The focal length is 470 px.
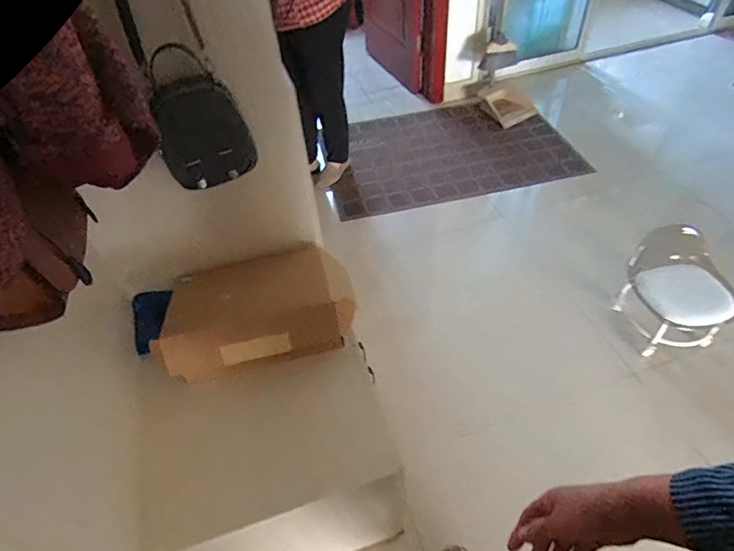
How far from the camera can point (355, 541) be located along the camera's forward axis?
1114 mm

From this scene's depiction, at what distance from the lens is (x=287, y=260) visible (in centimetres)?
116.2

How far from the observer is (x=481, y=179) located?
7.148ft

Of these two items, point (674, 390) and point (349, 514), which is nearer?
point (349, 514)

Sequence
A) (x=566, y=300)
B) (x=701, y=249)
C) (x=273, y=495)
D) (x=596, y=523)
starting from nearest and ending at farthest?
(x=596, y=523), (x=273, y=495), (x=701, y=249), (x=566, y=300)

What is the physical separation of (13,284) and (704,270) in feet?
5.513

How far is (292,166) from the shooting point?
107.6 centimetres

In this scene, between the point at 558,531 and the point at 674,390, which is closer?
the point at 558,531

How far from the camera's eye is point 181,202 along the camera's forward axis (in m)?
1.089

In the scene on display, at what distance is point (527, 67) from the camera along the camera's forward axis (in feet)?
8.584

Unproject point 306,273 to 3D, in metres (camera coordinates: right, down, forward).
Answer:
(-0.150, -0.006, 1.162)

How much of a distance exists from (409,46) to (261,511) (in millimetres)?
2516

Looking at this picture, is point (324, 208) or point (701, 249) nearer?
point (701, 249)

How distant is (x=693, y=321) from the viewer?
1.346 m

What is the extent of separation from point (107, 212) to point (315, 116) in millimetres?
1126

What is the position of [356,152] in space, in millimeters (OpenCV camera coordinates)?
(-52, -633, 2427)

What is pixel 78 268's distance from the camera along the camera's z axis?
23.91 inches

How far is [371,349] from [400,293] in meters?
0.296

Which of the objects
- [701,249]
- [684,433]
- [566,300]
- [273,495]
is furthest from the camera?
[566,300]

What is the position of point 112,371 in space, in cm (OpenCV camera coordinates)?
(-58.0, 21.7, 107.3)

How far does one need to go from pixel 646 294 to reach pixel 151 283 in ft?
4.640

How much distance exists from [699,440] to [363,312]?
4.433 feet

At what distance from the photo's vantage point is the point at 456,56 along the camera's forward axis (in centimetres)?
253.8
